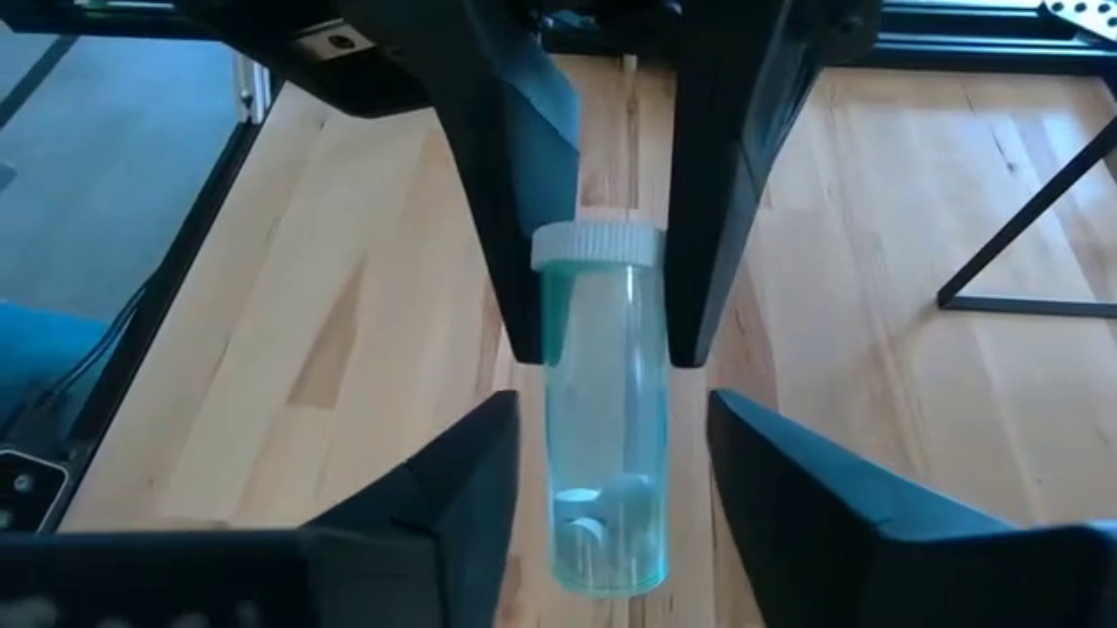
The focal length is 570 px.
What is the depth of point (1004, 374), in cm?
35.6
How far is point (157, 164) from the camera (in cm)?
147.3
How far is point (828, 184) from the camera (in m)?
0.440
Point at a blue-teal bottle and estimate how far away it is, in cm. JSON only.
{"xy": [596, 259], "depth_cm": 9.8}
